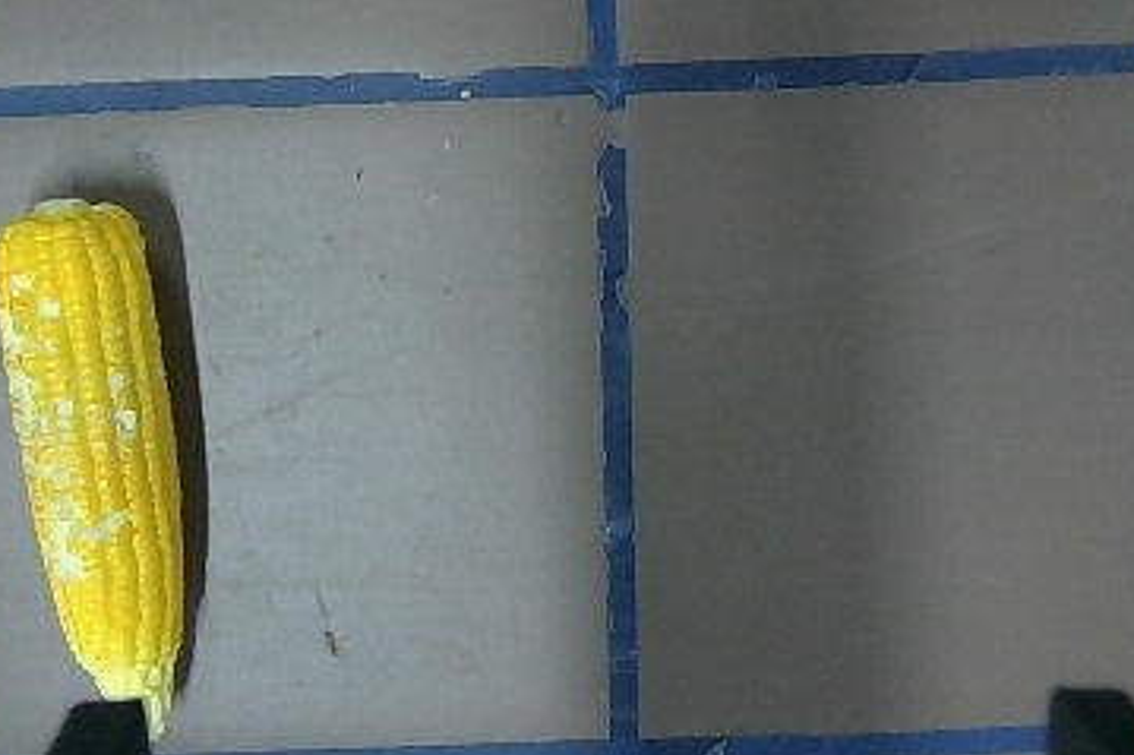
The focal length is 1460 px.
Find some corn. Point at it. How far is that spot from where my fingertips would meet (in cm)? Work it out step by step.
Where the fingertips would meet: pixel (586, 730), depth: about 16.0 cm
Corn: pixel (74, 301), depth: about 45.6 cm
Ahead = object depth - fingertip depth = 45.6 - 16.0 = 29.6 cm
Right of the fingertips: about -13.7 cm
Down from the fingertips: about -2.7 cm
Total distance = sqrt(ahead^2 + right^2 + down^2) = sqrt(29.6^2 + (-13.7)^2 + (-2.7)^2) = 32.7 cm
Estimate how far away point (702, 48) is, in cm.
48.7
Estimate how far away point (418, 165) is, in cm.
49.3
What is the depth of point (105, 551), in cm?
46.7
